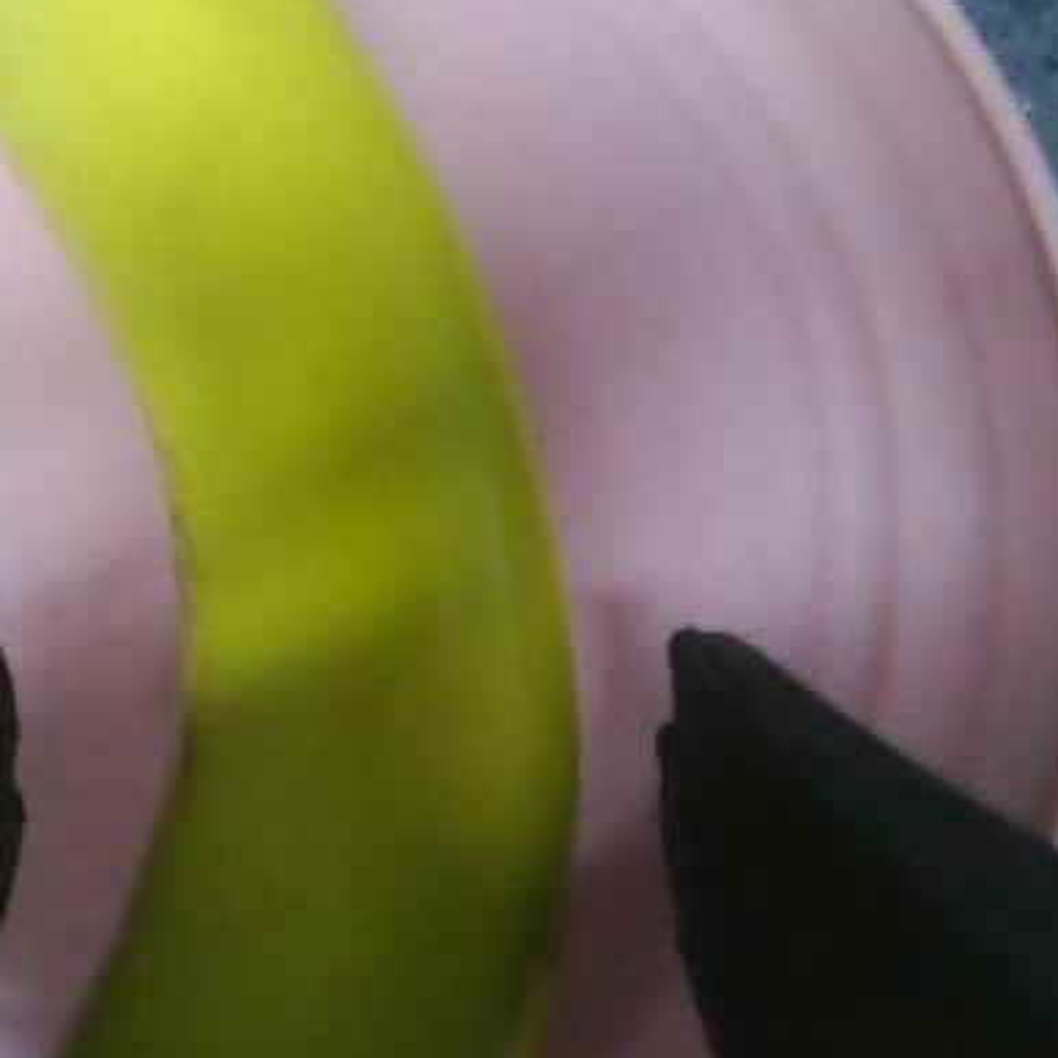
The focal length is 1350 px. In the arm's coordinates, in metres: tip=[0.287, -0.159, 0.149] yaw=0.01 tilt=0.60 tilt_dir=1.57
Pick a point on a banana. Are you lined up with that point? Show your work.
Banana: at (302, 497)
Spot straight below the gripper: (319, 794)
Gap right in the picture ≈ -0.003 m
Gap up in the picture ≈ 0.030 m
Picture right, in the arm's axes = (cos(yaw), sin(yaw)) = (cos(0.01), sin(0.01)) = (1.000, 0.010)
Picture up, in the arm's axes = (-sin(yaw), cos(yaw)) = (-0.010, 1.000)
Move = gap right × picture right + gap up × picture up = -0.003 × (1.000, 0.010) + 0.030 × (-0.010, 1.000) = (-0.003, 0.030) m
Goal = tip + move = (0.287, -0.159) + (-0.003, 0.030) = (0.284, -0.129) m
Distance to move = √((-0.003)² + 0.030²) = 0.030 m
Lined up (within 0.02 m)? 0.030 ≥ 0.02, so no
